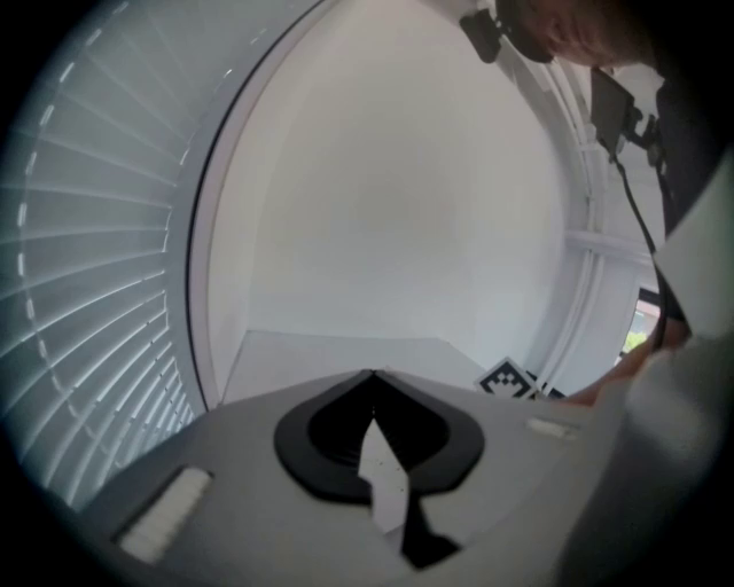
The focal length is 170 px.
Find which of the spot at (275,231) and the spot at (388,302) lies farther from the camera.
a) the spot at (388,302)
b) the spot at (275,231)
a)
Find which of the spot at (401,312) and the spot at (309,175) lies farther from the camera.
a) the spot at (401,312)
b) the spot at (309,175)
a)
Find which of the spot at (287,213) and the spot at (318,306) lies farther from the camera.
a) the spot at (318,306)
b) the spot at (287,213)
a)
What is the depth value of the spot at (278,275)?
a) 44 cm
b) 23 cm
a)
